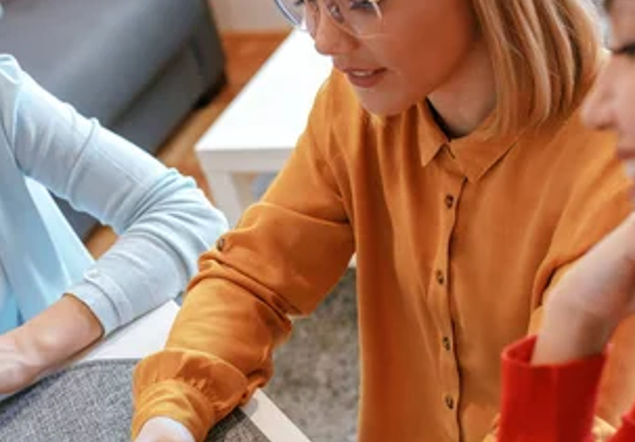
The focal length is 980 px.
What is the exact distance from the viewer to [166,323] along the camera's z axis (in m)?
1.12

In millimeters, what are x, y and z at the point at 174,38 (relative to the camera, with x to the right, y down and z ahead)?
(-450, -574, 3147)

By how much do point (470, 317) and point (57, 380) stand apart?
0.45m

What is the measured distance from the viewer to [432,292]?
1047 mm

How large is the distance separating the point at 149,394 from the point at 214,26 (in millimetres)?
2696

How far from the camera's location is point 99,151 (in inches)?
51.6

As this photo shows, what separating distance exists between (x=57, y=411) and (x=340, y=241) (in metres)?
0.36

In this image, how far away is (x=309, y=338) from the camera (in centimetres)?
229

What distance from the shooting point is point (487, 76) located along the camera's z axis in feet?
3.15

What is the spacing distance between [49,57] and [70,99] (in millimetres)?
175

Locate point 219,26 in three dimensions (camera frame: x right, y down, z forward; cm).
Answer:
(-38, -76, 388)

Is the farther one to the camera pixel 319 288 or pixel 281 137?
pixel 281 137

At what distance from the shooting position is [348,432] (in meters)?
1.98

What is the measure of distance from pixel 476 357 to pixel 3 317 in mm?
655

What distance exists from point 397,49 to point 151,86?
232 centimetres

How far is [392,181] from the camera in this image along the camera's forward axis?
1064mm

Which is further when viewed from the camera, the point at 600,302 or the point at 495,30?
the point at 495,30

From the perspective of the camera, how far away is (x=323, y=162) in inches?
43.4

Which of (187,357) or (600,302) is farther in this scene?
(187,357)

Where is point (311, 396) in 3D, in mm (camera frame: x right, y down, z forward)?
(-14, 381, 2111)

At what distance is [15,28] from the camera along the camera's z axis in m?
2.96

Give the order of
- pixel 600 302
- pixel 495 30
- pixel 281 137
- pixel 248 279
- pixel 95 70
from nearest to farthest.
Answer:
pixel 600 302, pixel 495 30, pixel 248 279, pixel 281 137, pixel 95 70

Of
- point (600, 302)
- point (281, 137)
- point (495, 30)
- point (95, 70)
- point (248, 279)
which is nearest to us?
point (600, 302)
